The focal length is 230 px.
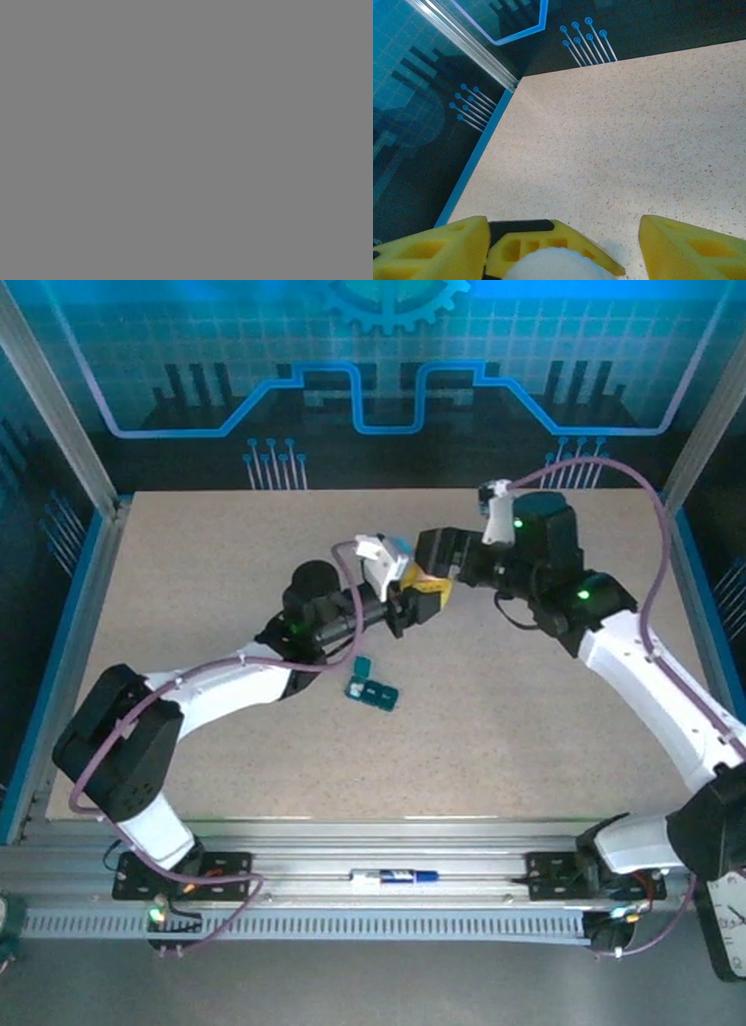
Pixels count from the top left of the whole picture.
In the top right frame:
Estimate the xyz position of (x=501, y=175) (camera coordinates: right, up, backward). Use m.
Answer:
(-0.158, -0.090, -0.614)

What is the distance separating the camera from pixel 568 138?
539 millimetres

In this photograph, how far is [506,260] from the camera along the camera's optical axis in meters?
0.11

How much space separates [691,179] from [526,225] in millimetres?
318

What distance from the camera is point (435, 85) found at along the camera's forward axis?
2.207 ft

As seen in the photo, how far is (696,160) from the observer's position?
358 mm

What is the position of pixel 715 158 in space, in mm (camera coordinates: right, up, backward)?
(237, -24, -344)

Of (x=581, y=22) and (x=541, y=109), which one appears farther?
(x=541, y=109)

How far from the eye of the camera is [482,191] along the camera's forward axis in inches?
24.72

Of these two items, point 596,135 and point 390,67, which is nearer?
point 596,135

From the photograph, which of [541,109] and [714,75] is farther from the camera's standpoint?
[541,109]

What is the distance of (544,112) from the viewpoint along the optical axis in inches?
25.27

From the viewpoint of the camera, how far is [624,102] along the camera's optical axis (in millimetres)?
498

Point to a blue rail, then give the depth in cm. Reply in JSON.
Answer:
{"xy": [472, 169], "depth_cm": 72.0}

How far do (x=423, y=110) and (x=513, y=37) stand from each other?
1.090 ft

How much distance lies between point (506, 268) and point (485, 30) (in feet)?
2.33

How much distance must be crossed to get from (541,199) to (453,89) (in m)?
0.47

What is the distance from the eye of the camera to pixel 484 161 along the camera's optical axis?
695 mm
